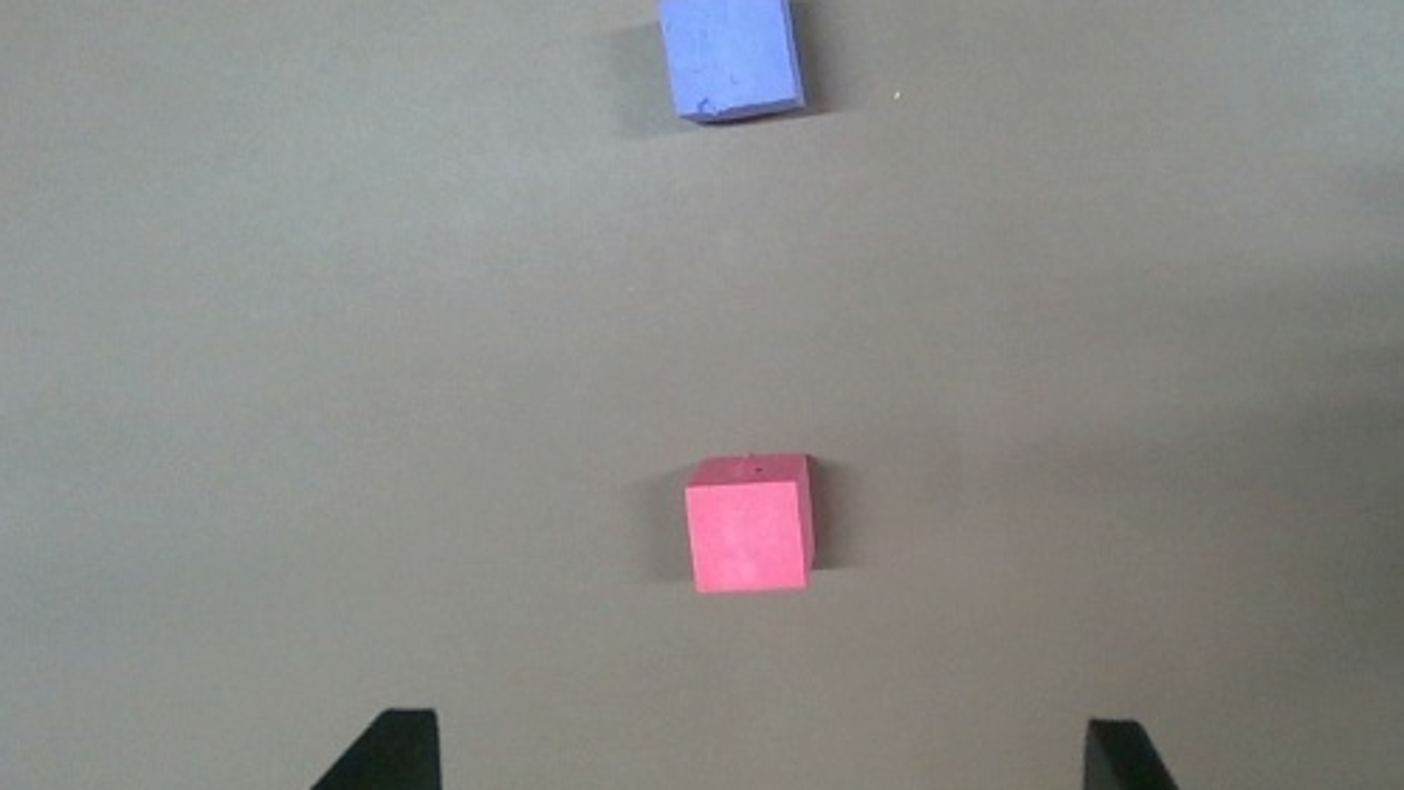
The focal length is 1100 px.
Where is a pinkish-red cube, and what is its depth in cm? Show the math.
Location: (751, 497)
Opposite edges: (745, 458), (754, 588)
Apparent span = √((754 - 745)² + (588 - 458)²) = 130 px
True span ≈ 7.0 cm
Distance from the camera = focal length · true span / apparent span = 1100 · 7.0 / 130 = 59.2 cm
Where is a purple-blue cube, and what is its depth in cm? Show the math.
Location: (731, 52)
Opposite edges: (669, 62), (792, 42)
Apparent span = √((792 - 669)² + (62 - 42)²) = 125 px
True span ≈ 6.1 cm
Distance from the camera = focal length · true span / apparent span = 1100 · 6.1 / 125 = 53.7 cm
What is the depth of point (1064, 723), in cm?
64.3
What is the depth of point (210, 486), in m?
0.649
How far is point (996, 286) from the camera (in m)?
0.606
